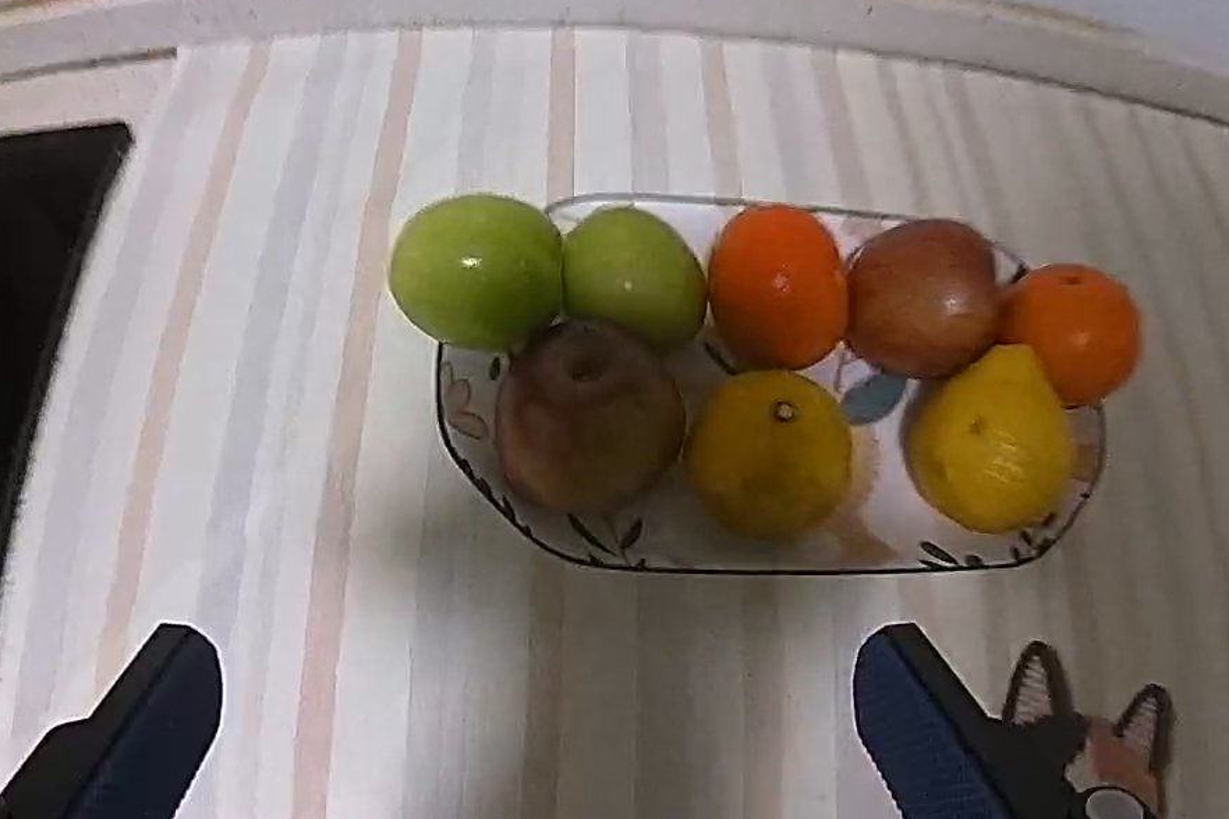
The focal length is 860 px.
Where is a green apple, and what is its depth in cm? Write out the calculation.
Pixel: (475, 270)
Edge pixels: (389, 273), (562, 273)
Size in pixels = 562 - 389 = 173 px
True size ≈ 5.9 cm
Distance = focal length × true size / size in pixels = 860 × 5.9 / 173 = 29.3 cm
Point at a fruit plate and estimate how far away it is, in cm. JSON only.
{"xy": [886, 528], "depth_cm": 30.3}
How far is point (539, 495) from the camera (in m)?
0.282
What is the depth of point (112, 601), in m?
0.303
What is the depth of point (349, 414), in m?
0.338
